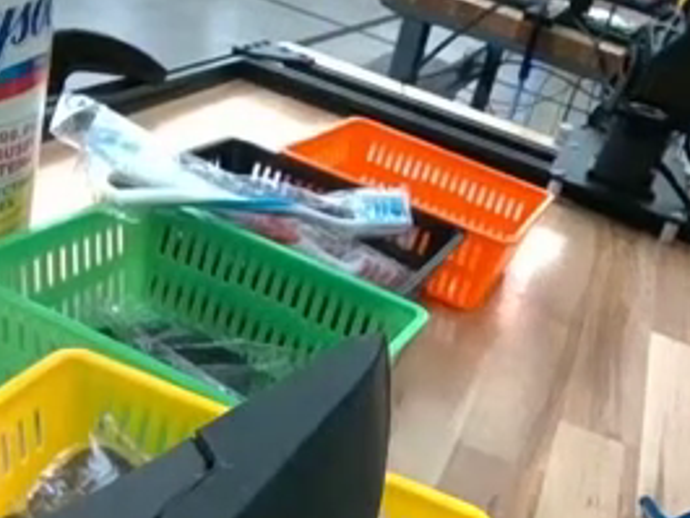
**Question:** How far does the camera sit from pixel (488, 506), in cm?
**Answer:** Roughly 35.9 centimetres

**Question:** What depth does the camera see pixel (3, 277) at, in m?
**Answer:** Roughly 0.357 metres

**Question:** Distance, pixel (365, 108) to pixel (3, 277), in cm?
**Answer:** Roughly 51.9 centimetres

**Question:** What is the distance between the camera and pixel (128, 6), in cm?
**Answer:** Roughly 308.7 centimetres

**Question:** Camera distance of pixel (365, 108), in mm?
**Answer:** Roughly 829 millimetres

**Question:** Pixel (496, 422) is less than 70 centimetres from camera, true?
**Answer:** Yes

